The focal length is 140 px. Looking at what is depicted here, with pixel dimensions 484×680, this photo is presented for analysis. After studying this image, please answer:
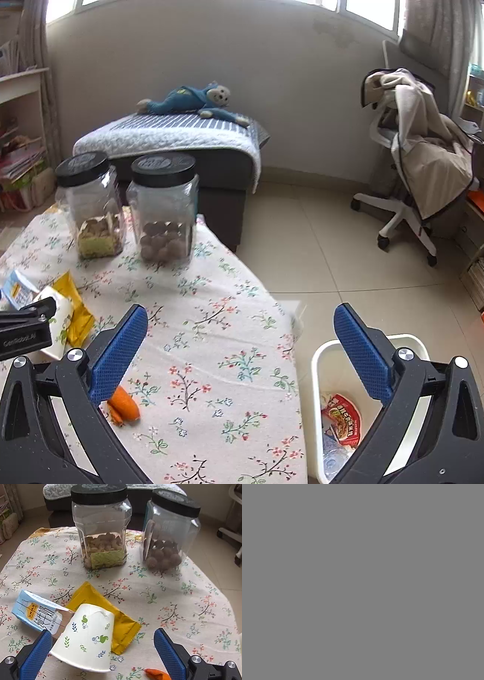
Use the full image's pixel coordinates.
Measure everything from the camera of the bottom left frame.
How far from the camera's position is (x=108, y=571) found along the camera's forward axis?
0.29 m

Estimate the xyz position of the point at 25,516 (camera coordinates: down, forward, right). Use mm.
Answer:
(-624, 955, -828)

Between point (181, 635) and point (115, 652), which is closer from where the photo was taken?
point (115, 652)

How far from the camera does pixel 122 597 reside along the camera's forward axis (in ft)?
0.83

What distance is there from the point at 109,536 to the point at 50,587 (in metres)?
0.15

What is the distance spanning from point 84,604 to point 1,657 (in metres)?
0.20

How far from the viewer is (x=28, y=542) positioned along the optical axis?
1.112ft

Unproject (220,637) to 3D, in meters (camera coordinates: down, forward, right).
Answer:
(0.104, 0.214, 0.205)

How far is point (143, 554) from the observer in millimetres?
301

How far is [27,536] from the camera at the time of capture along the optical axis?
2.636 ft

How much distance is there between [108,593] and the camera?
254 millimetres

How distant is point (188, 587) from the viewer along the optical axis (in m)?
0.28

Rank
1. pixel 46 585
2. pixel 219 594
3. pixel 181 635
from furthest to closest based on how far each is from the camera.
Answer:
pixel 219 594
pixel 46 585
pixel 181 635

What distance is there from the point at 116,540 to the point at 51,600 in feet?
0.53

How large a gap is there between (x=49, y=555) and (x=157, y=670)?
1.066ft

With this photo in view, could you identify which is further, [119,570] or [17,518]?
[17,518]

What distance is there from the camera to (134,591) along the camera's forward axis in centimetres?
26.1
